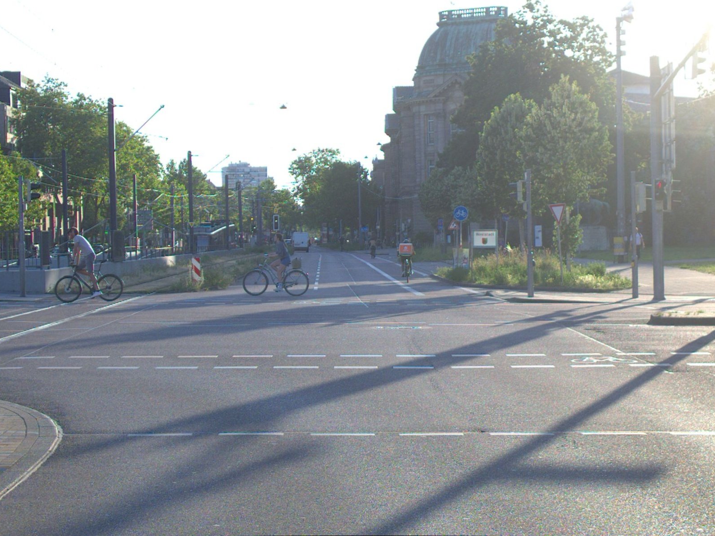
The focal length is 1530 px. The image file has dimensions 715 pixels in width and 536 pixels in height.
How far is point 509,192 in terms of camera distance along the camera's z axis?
69.5 meters

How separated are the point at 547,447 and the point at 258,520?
3.56m

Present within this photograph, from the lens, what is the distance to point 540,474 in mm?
10168

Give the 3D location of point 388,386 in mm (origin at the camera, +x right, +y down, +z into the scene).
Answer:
(324, 1233, 16024)

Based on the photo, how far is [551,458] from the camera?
1082 cm

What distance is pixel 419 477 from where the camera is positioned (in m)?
10.0

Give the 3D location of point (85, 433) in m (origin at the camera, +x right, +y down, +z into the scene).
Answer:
(-2.18, 1.32, 12.28)

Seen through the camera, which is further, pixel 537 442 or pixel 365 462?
pixel 537 442

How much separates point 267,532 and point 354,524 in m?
0.49

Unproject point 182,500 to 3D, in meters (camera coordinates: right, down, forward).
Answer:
(-1.04, 1.37, 9.06)

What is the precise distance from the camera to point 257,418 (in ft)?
43.1

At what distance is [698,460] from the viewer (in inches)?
420

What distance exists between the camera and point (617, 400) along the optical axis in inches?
578

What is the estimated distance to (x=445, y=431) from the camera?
39.9 ft

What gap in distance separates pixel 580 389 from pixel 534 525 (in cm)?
754

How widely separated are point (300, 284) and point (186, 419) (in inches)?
1173

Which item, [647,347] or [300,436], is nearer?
[300,436]

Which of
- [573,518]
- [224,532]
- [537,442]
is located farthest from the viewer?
[537,442]

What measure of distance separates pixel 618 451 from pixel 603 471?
90cm

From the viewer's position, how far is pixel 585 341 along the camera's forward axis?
22350 millimetres

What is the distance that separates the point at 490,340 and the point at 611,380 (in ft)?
21.4

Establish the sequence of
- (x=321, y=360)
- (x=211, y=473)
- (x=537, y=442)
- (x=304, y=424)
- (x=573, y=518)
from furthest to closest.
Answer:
(x=321, y=360), (x=304, y=424), (x=537, y=442), (x=211, y=473), (x=573, y=518)

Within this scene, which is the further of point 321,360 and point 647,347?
point 647,347
